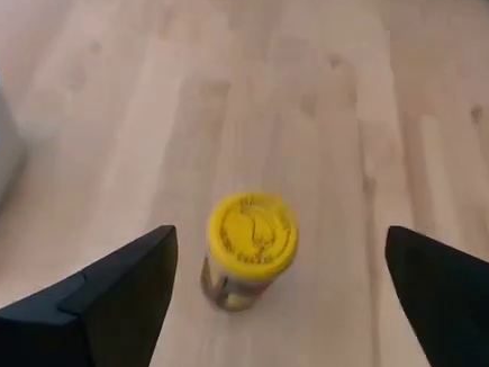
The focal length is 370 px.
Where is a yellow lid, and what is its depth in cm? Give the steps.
Position in the image: (252, 223)
Edge pixels: (209, 236), (297, 236)
Size in the image = 297 - 209 = 88 px
Actual size ≈ 4.6 cm
Depth = focal length × actual size / size in the image = 370 × 4.6 / 88 = 19.3 cm
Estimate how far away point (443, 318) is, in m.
0.081
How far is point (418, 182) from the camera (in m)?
0.359
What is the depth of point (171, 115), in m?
0.353
